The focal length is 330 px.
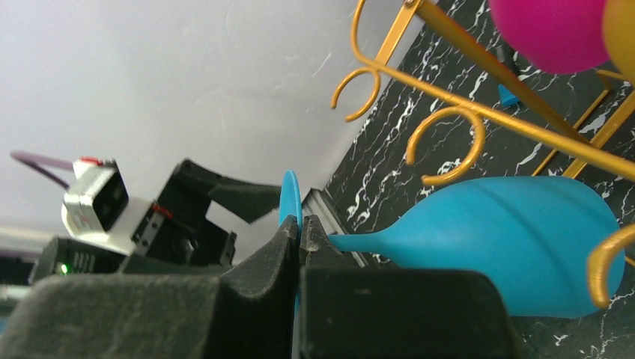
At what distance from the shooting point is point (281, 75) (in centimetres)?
63.2

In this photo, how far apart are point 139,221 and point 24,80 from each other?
419 millimetres

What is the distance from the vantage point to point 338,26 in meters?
0.620

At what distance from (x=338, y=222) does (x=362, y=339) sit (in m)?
0.677

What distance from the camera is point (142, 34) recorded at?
0.523 meters

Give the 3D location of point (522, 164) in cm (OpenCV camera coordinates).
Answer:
(27.0, -2.5, 42.6)

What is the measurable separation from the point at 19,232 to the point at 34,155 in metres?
0.172

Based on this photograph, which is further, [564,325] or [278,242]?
[564,325]

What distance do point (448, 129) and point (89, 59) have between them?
23.41 inches

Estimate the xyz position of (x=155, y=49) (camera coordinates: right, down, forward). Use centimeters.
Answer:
(-27.3, -22.3, 53.9)

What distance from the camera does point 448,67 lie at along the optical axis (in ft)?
1.865

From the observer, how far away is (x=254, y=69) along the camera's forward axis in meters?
0.610

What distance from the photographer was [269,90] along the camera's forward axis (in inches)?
25.19

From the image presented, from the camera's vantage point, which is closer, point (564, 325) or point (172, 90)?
point (564, 325)

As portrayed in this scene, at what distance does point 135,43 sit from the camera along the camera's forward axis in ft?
1.724

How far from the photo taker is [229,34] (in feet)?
1.854

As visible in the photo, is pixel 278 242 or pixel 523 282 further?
pixel 523 282

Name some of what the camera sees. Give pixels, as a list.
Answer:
- rack (479, 112)
